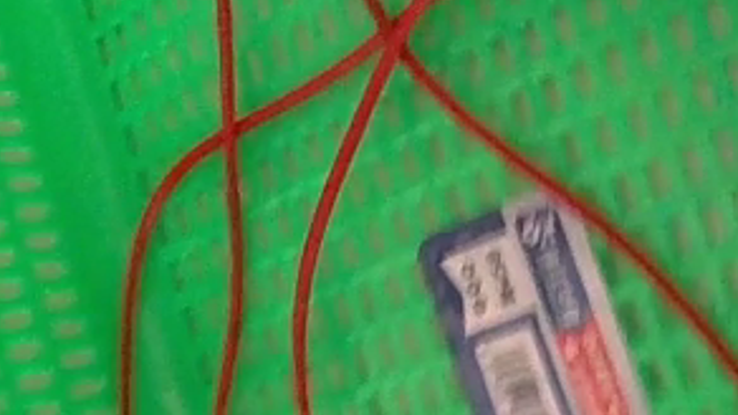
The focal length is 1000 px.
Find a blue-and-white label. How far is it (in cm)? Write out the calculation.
Position in the image: (521, 304)
Edge pixels: (457, 371), (612, 315)
Span in pixels = √((612 − 457)² + (371 − 315)²) = 165 px
Physical span ≈ 3.3 cm
Depth = focal length × physical span / span in pixels = 1000 × 3.3 / 165 = 20.0 cm
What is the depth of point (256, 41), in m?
0.216
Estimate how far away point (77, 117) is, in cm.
23.3
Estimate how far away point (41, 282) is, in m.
0.221
